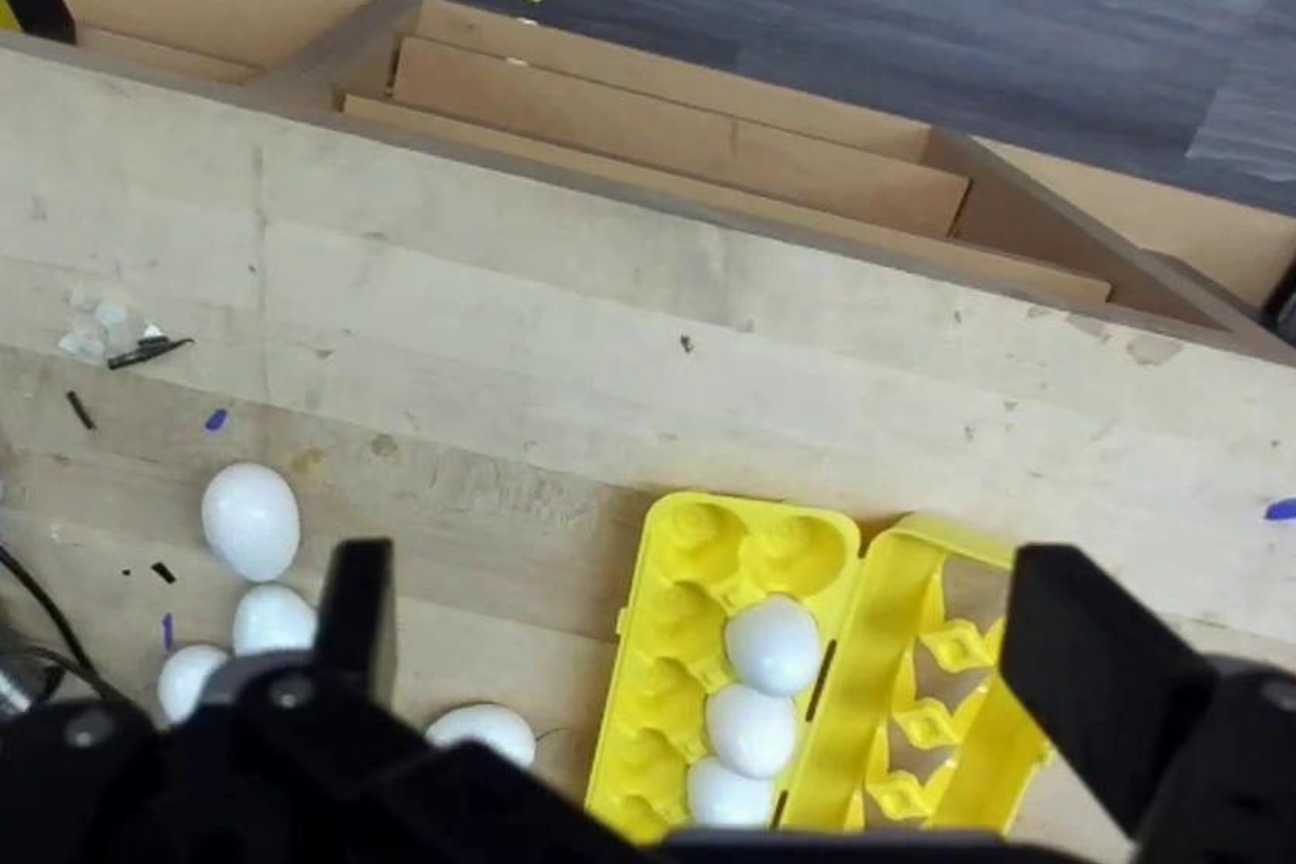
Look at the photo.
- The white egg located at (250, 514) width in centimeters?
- 4.4 centimetres
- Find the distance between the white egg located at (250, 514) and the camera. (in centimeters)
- 53.7 centimetres
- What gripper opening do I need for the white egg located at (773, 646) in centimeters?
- 4.4 centimetres
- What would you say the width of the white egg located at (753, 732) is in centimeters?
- 4.4 centimetres
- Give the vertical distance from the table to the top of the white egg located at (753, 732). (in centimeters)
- 5.9 centimetres
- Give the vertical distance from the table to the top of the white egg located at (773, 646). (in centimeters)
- 5.5 centimetres
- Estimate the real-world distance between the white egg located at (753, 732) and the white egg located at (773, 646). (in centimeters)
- 4.8 centimetres
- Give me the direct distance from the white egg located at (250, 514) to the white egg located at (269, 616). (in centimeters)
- 6.3 centimetres
